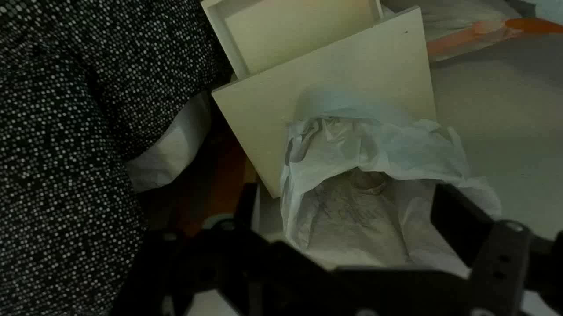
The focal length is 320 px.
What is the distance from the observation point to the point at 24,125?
0.46 m

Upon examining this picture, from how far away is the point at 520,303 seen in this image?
2.96 inches

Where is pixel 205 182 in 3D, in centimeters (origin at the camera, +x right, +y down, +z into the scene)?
(-17.2, 5.3, 71.4)

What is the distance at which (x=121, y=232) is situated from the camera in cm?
50.3

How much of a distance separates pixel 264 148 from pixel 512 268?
601 millimetres

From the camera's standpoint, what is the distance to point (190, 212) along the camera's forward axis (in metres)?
0.67

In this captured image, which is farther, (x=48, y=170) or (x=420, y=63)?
(x=420, y=63)

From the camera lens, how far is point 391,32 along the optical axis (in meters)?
0.55

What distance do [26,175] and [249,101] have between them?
36.4 cm

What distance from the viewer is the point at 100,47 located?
1.712 feet

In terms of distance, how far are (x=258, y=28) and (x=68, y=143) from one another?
39.9 cm

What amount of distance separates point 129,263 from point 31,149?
219 millimetres

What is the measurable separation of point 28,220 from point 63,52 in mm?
256

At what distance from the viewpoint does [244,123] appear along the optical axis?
25.59 inches

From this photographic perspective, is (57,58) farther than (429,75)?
No

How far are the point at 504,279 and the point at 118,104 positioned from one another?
600 mm

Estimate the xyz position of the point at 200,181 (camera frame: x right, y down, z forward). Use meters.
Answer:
(-0.186, 0.049, 0.723)

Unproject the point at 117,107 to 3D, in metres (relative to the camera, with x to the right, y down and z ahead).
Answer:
(-0.288, -0.090, 0.560)

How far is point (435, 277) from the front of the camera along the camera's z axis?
9.3 cm

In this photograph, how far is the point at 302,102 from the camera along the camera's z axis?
60.9 centimetres

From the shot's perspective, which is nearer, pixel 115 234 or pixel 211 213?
pixel 115 234
